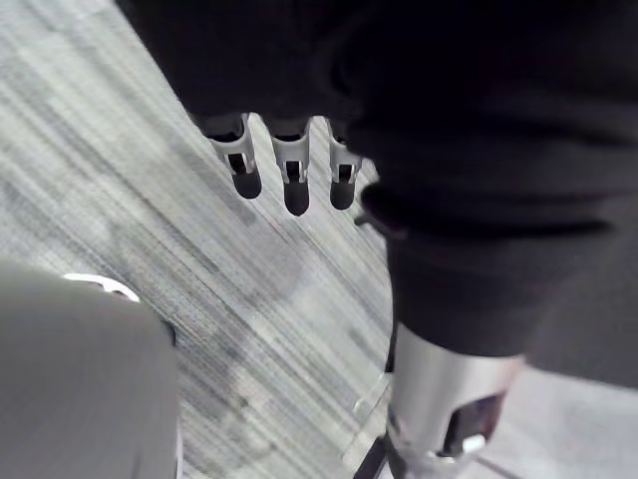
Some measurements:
depth check: the spot at pixel (463, 454) beyond the dark ribbed cover seen at (470, 229)?
1. Yes
2. No
1. Yes
depth check: the spot at pixel (251, 250) beyond the spot at pixel (82, 410)?
1. No
2. Yes
2. Yes
depth check: the spot at pixel (324, 64) beyond the spot at pixel (226, 369)?
1. No
2. Yes
1. No
Depth of the spot at pixel (149, 25) from the viewer?
1. 0.07 m
2. 0.03 m
3. 0.02 m
4. 0.05 m
1. 0.07 m
Can you measure the spot at pixel (251, 250) to the dark ribbed cover seen at (470, 229)?
1. 0.99 m
2. 0.55 m
3. 0.17 m
4. 0.31 m
2. 0.55 m
If you measured straight from the spot at pixel (226, 369) to the spot at pixel (82, 410) with a ruler, what would you get?
1. 0.30 m
2. 0.46 m
2. 0.46 m
Estimate depth: the spot at pixel (275, 84).
1. 0.08 m
2. 0.05 m
1. 0.08 m
